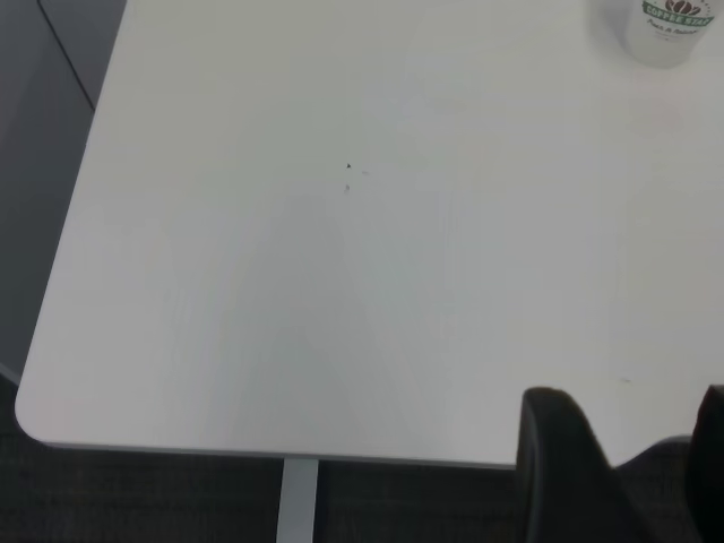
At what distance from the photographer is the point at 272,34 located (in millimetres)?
633

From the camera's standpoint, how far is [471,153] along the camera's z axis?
1.881 ft

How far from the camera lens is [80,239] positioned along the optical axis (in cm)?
54.0

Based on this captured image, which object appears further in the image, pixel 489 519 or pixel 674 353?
pixel 489 519

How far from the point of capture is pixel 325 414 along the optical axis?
0.477 meters

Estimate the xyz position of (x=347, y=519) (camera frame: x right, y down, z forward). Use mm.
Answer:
(-39, 431, 1248)

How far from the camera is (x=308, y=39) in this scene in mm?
630

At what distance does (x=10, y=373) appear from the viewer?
41.17 inches

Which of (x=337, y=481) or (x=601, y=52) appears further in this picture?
(x=337, y=481)

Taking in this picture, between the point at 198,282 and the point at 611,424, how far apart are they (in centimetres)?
31.2

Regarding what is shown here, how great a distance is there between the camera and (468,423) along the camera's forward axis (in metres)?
0.473

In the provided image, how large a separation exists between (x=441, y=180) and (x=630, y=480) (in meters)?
0.946

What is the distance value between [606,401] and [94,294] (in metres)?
0.377

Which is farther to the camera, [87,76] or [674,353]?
[87,76]

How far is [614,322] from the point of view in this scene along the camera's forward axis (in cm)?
50.5

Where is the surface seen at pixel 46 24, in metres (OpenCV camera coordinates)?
(-0.446, -0.354, 0.966)

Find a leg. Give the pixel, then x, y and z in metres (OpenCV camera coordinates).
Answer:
(296, 498), at (-0.131, 0.393, 1.249)

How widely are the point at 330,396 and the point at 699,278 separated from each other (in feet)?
0.941
